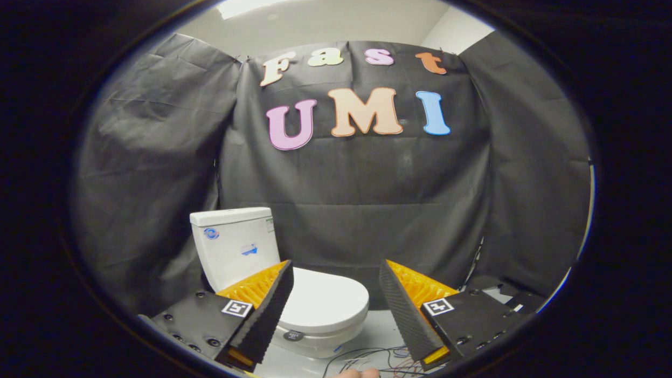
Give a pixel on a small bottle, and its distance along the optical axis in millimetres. This photo doesn't show any small bottle.
what is distance of the surface at (463, 116) to the camera
Roughly is fine. Answer in a sentence. In camera coordinates, the surface at (463, 116) has a depth of 708 mm.
